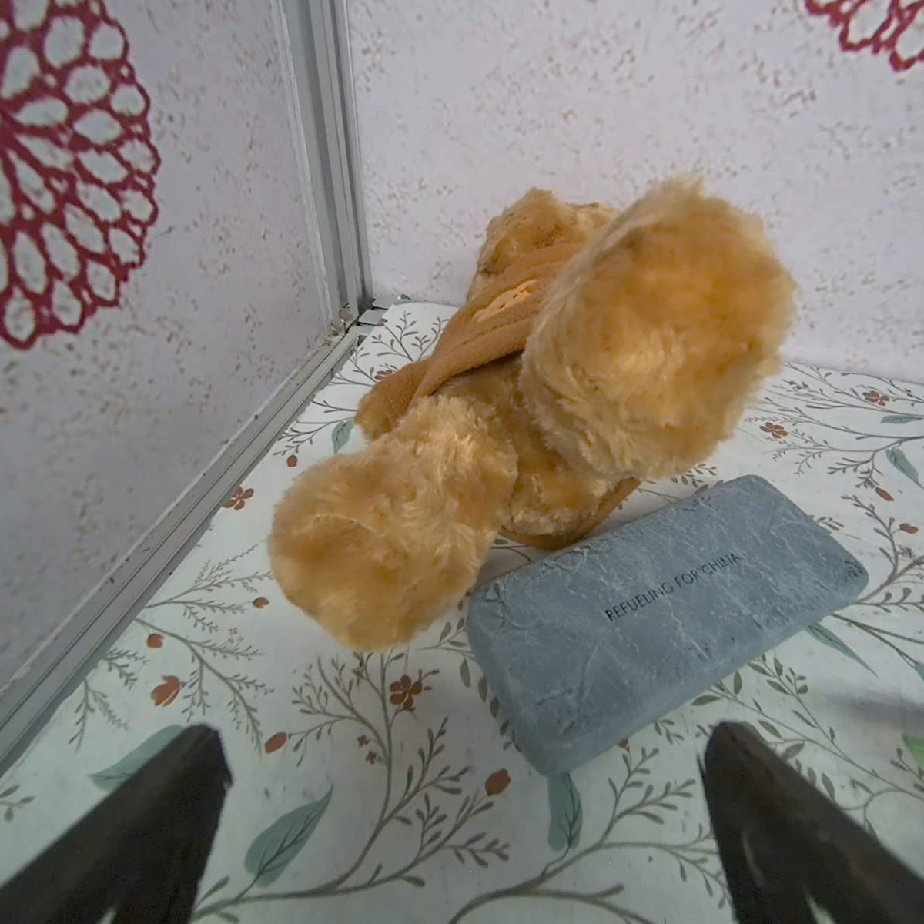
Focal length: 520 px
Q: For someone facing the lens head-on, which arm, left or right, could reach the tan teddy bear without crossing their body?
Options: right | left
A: left
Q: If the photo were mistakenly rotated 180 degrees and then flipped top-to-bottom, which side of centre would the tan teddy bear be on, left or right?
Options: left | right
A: left
